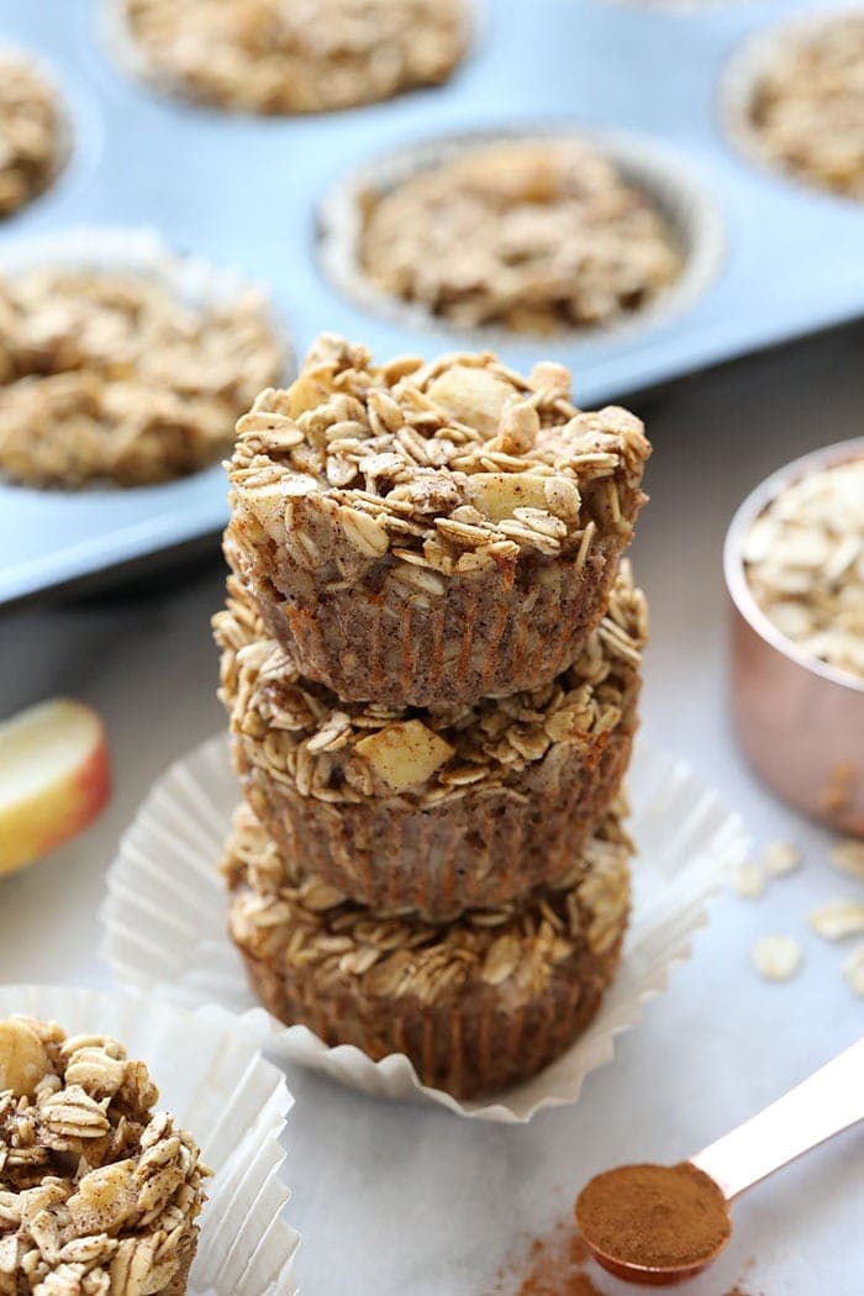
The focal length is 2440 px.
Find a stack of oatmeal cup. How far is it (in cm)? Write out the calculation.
Pixel: (431, 709)
Edges: (421, 362), (442, 1088)
Span in pixels = √((442 - 421)² + (1088 - 362)²) = 726 px
True span ≈ 11.9 cm
Depth = focal length × true span / span in pixels = 2440 × 11.9 / 726 = 40.0 cm
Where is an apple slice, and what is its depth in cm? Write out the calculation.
Pixel: (404, 753)
Edges: (359, 753), (452, 753)
Span in pixels = 452 - 359 = 93 px
True span ≈ 1.5 cm
Depth = focal length × true span / span in pixels = 2440 × 1.5 / 93 = 39.4 cm
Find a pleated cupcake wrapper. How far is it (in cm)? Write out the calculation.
Pixel: (210, 968)
Edges: (106, 922), (702, 922)
Span in pixels = 702 - 106 = 596 px
True span ≈ 11.5 cm
Depth = focal length × true span / span in pixels = 2440 × 11.5 / 596 = 47.1 cm
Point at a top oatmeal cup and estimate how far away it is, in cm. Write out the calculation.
Pixel: (431, 521)
Edges: (233, 521), (633, 521)
Span in pixels = 633 - 233 = 400 px
True span ≈ 6.3 cm
Depth = focal length × true span / span in pixels = 2440 × 6.3 / 400 = 38.4 cm
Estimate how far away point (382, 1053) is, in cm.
43.7
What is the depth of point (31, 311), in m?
0.570
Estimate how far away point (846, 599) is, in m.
0.494
